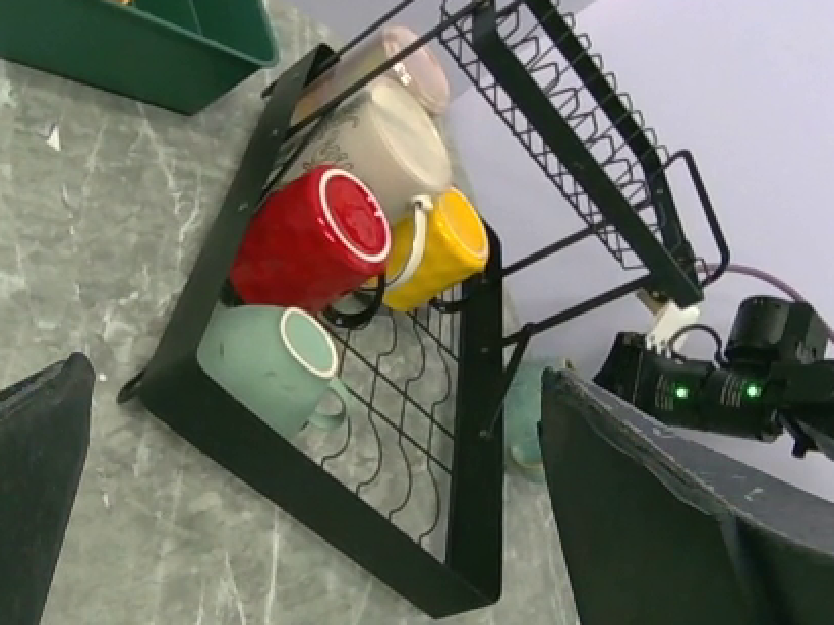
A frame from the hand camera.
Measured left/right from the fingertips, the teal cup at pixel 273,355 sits 0.037 m left.
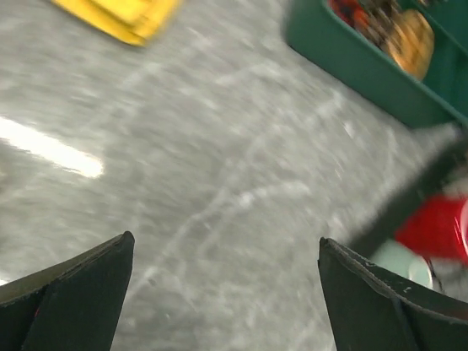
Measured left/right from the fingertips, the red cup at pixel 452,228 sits 0.254 m right.
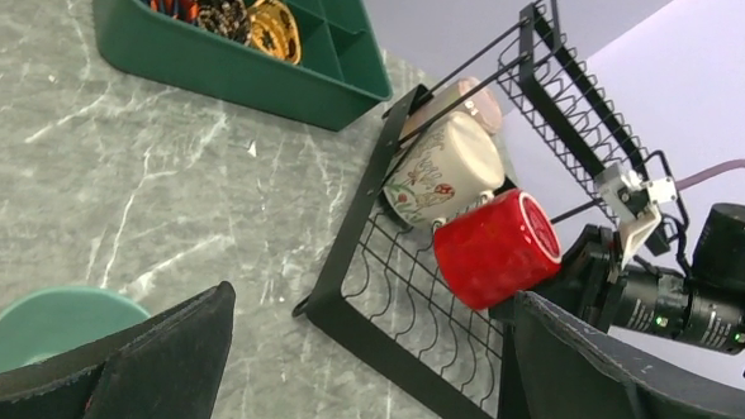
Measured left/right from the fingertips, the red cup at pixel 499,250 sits 0.093 m right.
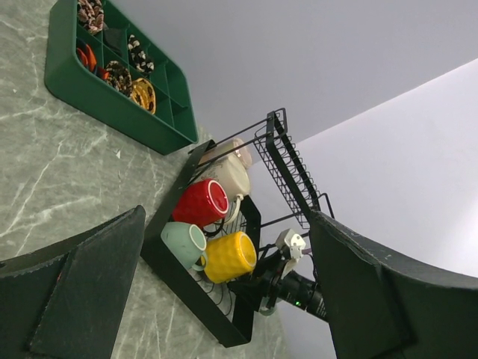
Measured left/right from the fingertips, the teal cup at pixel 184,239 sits 0.082 m left.
